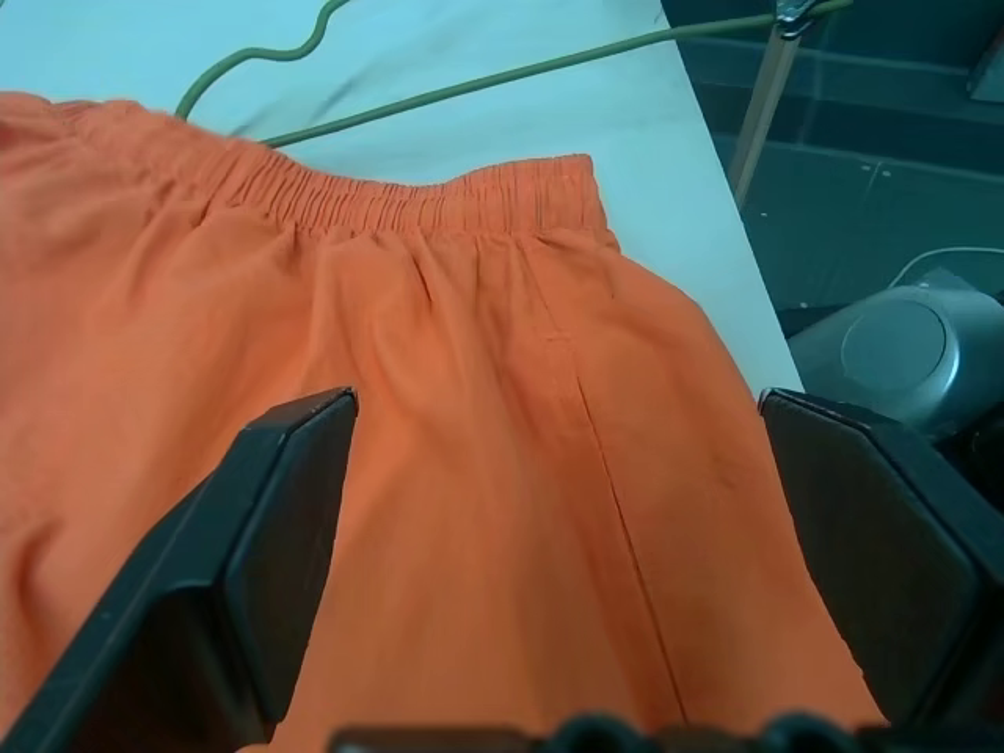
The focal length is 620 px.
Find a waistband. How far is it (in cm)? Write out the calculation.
Pixel: (535, 195)
Edge pixels: (103, 152), (603, 211)
Apparent size = √((603 − 103)² + (211 − 152)²) = 503 px
Real size ≈ 19.1 cm
Distance = focal length × real size ÷ apparent size = 620 × 19.1 ÷ 503 = 23.5 cm
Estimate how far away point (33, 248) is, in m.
0.205
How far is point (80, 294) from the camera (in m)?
0.204
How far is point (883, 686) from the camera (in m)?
0.072
